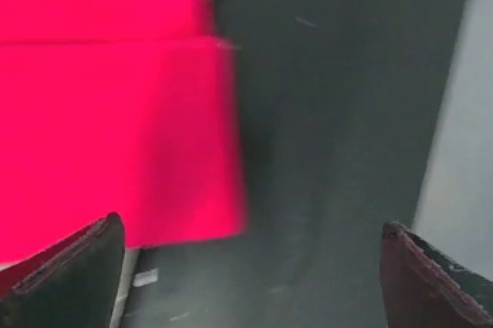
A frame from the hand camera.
The sideways correction needed to align the end effector with the crimson cloth @ (26, 81) is 91 mm left.
The remaining forward travel before the fingers are even with the crimson cloth @ (26, 81) is 80 mm.
